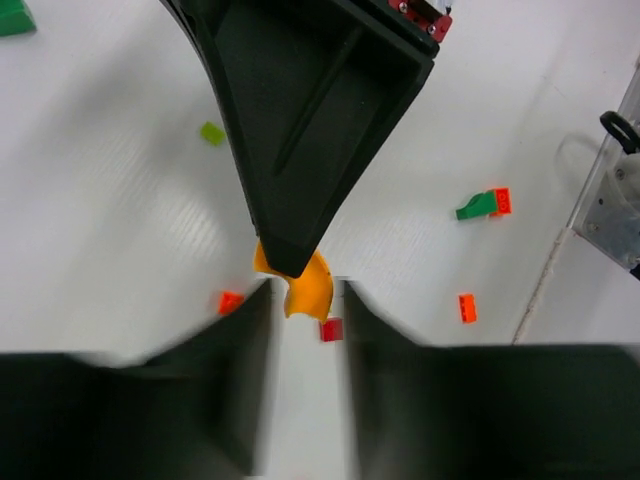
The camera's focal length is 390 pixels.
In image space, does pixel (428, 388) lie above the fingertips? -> no
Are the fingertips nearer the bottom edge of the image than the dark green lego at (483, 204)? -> yes
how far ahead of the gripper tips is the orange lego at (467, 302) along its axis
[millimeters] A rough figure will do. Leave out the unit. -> 94
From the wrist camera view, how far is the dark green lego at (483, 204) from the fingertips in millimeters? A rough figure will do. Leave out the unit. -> 244
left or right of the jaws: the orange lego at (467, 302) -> right
